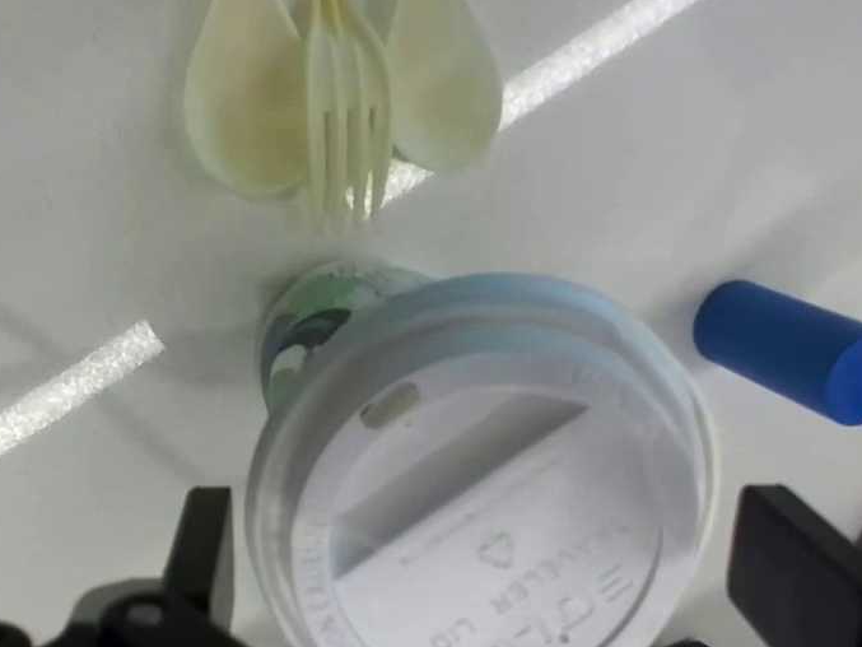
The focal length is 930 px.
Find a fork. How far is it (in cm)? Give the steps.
Position in the image: (349, 89)
Endpoints: (305, 82), (388, 81)
Span in pixels = √((388 - 305)² + (82 - 81)²) = 83 px
Actual span ≈ 2.2 cm
Depth = focal length × actual span / span in pixels = 930 × 2.2 / 83 = 24.7 cm
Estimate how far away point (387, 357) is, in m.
0.164
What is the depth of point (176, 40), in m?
0.240
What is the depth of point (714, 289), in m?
0.315
